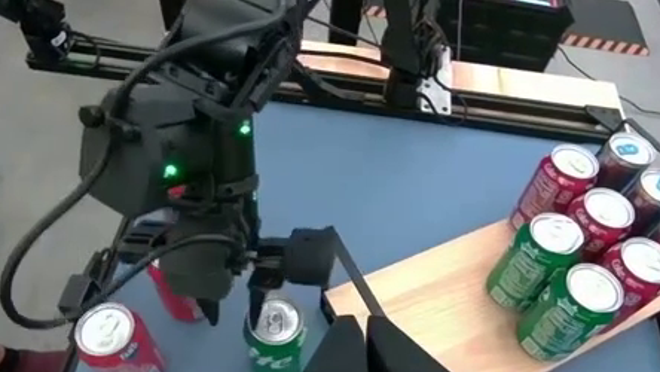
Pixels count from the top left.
**Question:** Suppose the image is a map with north at the bottom. Is the red can seen at x=601, y=210 north of the green can seen at x=571, y=313?
(a) no
(b) yes
**Answer:** (a) no

**Question:** Suppose the placed can seen at x=564, y=177 moved straight down the image without any sideways drift. Would it end up in the right half of the frame?
(a) no
(b) yes
**Answer:** (b) yes

**Question:** If the left half of the photo were blacked out, could you still see the red can seen at x=601, y=210?
(a) yes
(b) no
**Answer:** (a) yes

**Question:** If you had to point to where the red can seen at x=601, y=210 isn't, would you point left or right of centre?
(a) left
(b) right
**Answer:** (a) left

